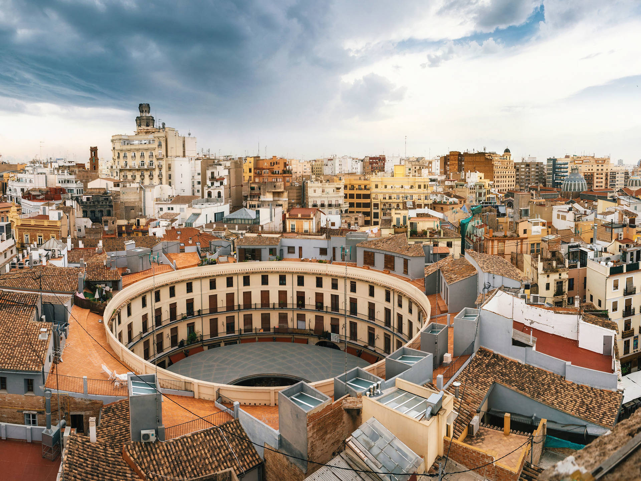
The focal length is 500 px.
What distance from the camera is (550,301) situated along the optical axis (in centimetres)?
3534

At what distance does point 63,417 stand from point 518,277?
24025 mm

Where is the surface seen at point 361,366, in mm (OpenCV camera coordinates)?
(3119, 9587, 38188)

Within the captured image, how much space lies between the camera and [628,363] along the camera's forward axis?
3725 cm

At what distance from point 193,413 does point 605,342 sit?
18467 mm

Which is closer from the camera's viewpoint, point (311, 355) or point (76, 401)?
point (76, 401)

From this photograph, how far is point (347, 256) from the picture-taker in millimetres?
44125

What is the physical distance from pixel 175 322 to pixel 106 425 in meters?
21.6

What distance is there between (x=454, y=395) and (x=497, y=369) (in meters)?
3.81

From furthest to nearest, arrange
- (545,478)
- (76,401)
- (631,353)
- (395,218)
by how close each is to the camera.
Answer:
(395,218), (631,353), (76,401), (545,478)

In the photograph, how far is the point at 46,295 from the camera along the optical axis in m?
27.6

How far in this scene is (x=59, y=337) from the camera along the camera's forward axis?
955 inches

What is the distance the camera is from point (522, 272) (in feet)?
124

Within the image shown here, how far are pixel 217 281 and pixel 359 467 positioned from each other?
29.4m

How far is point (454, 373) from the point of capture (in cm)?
2112

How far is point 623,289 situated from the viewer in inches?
1436

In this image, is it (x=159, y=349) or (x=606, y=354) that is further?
(x=159, y=349)

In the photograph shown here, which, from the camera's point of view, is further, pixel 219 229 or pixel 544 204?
pixel 544 204

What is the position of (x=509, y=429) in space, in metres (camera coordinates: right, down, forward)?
(7.06, 7.04, 18.66)

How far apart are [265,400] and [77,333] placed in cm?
1248

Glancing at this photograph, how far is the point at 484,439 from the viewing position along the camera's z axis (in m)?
16.8

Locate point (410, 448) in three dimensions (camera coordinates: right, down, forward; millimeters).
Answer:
(2677, 6172, 14844)

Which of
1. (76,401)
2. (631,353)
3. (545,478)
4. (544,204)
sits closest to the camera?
(545,478)
